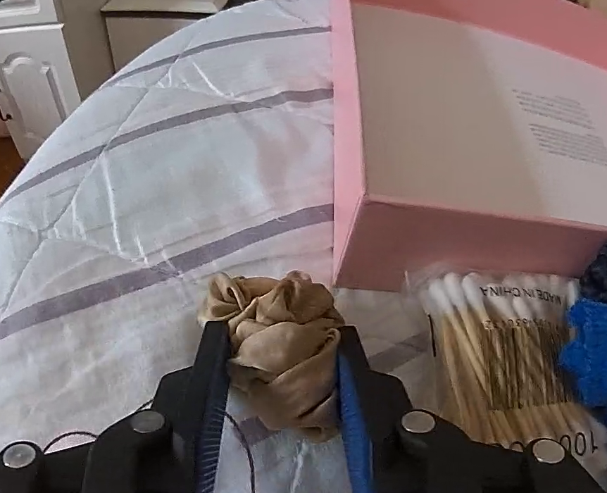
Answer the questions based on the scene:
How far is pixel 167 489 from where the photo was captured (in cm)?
6.6

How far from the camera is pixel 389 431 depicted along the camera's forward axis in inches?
3.19

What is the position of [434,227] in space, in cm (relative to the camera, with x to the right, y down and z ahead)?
(4.2, -0.6, 13.8)

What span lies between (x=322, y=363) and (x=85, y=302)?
0.291ft

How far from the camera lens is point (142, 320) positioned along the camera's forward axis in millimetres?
143

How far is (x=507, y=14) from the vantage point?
0.303 m

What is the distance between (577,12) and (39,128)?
51.48 inches

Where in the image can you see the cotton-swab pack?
(494, 369)

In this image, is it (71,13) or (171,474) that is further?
(71,13)

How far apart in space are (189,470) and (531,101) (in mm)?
288

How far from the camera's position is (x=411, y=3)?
30.6cm

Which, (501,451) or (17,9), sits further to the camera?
(17,9)

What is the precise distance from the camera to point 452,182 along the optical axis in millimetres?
201

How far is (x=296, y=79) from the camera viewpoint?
0.781ft

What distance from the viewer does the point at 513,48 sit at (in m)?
0.304

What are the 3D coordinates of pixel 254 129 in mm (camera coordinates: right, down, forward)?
(-23, -56, 206)

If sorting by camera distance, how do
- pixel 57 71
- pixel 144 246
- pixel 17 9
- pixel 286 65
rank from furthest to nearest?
1. pixel 57 71
2. pixel 17 9
3. pixel 286 65
4. pixel 144 246

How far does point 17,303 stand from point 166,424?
4.01 inches
